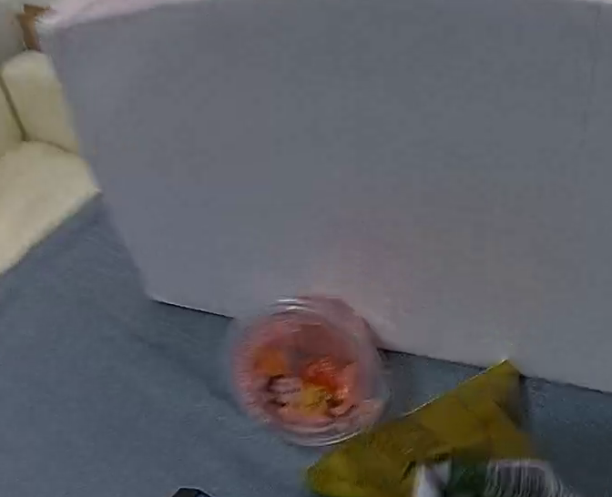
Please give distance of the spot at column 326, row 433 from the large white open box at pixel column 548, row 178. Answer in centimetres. 9.5 centimetres
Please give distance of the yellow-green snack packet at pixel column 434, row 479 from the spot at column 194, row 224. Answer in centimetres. 11.1 centimetres
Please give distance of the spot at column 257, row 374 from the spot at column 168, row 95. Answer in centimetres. 8.1 centimetres
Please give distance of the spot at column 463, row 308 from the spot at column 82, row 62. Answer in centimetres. 13.5 centimetres
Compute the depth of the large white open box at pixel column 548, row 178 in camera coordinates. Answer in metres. 0.114 metres
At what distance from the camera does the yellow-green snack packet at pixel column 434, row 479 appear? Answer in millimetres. 108 millimetres
